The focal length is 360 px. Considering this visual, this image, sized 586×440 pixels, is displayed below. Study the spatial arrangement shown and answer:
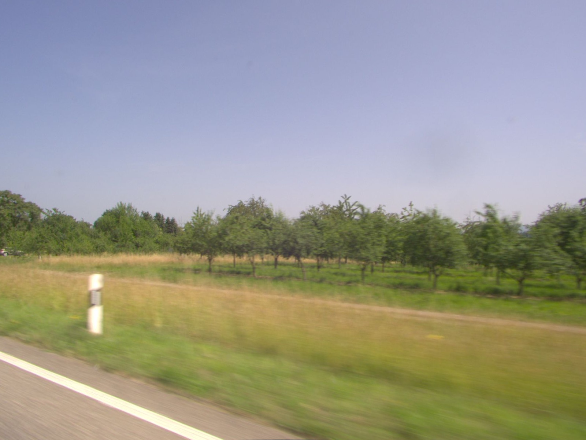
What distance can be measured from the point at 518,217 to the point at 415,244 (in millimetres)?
5363

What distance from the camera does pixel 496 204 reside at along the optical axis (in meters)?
23.3

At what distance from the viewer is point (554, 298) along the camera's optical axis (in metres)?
19.4

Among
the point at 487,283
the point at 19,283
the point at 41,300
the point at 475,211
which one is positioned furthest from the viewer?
the point at 475,211

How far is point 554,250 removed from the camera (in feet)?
61.9

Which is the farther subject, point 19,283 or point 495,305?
point 495,305

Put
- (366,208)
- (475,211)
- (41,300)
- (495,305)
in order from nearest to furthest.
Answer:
(41,300) < (495,305) < (475,211) < (366,208)

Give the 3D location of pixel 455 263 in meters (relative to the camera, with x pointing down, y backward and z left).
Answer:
(2.21, -19.38, -8.64)

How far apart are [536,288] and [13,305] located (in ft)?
89.7

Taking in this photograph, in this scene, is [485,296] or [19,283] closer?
[19,283]

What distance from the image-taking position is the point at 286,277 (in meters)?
22.9

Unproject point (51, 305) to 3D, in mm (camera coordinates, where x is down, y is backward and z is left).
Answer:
(1902, -8085, 5569)

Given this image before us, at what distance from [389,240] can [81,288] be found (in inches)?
1036

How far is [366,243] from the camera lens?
1041 inches

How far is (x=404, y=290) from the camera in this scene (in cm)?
1975

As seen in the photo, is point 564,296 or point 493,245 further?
point 493,245

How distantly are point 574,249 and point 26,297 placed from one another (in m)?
25.8

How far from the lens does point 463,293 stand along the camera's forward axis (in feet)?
67.9

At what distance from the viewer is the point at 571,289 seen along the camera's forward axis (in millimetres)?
23111

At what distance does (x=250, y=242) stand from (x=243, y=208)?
39.5 meters

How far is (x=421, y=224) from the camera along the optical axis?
20528 millimetres

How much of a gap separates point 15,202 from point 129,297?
2381cm

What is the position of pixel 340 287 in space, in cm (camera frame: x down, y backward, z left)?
(379, -2108, -279)
